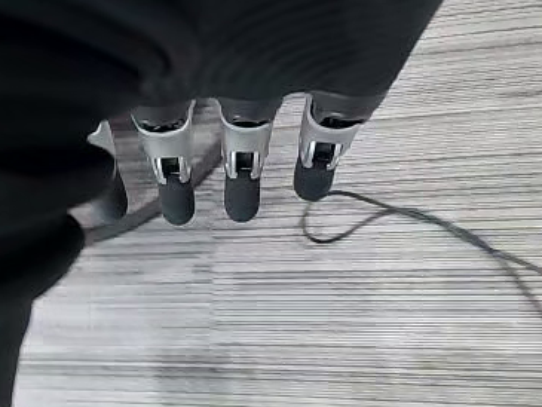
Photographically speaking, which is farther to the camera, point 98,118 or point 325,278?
point 325,278

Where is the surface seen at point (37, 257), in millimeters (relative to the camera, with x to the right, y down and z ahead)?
(-34, 8, 64)

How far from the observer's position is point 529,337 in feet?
1.97

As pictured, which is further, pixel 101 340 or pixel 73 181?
pixel 101 340

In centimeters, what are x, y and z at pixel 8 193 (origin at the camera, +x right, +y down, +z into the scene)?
(-3.2, -0.1, 5.3)

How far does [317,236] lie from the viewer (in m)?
0.62

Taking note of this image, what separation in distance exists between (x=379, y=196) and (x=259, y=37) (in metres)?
0.58

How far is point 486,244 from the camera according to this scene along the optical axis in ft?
2.03

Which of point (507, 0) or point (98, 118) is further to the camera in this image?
point (507, 0)

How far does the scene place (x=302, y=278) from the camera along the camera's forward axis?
61.6 centimetres

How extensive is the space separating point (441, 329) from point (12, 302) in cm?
61.1

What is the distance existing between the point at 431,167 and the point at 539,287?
0.627 feet

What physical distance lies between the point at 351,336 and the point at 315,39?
0.57 m

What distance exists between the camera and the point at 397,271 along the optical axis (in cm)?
61.6

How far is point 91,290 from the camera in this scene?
2.052ft

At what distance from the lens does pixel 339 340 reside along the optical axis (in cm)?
60.3

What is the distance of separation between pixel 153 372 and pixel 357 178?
37.2 centimetres

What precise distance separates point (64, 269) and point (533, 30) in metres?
0.74

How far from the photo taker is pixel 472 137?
64.4cm

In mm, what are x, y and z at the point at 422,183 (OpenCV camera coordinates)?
(191, -25, 634)

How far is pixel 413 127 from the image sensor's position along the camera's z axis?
2.129ft
